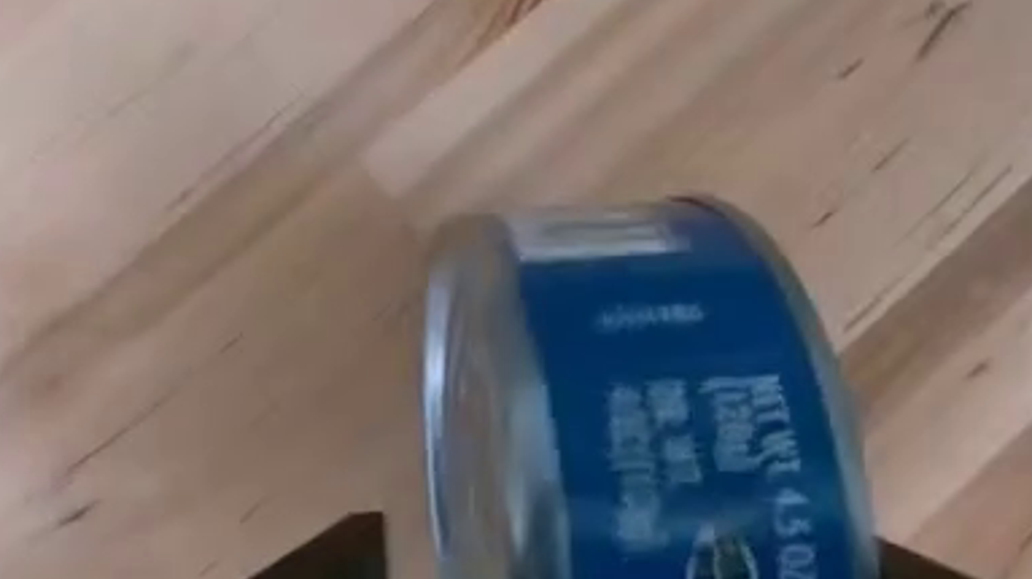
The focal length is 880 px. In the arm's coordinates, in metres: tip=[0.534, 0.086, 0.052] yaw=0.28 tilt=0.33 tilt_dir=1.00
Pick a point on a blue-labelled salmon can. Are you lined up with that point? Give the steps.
Blue-labelled salmon can: at (656, 539)
Spot straight below the gripper: (599, 545)
Error right in the picture: about -0.008 m (measured in the arm's xy plane; from this camera angle, the point appears right of the landing spot)
Error up in the picture: about 0.012 m
Picture right, in the arm's axes = (cos(yaw), sin(yaw)) = (cos(0.28), sin(0.28)) = (0.961, 0.276)
Picture up, in the arm's axes = (-sin(yaw), cos(yaw)) = (-0.276, 0.961)
Move = error right * picture right + error up * picture up = -0.008 * (0.961, 0.276) + 0.012 * (-0.276, 0.961) = (-0.011, 0.009) m
New position = tip + move = (0.534, 0.086) + (-0.011, 0.009) = (0.523, 0.095) m
Length of the move = sqrt((-0.011)^2 + 0.009^2) = 0.014 m
Lined up (within 0.02 m)? 0.014 < 0.02, so yes
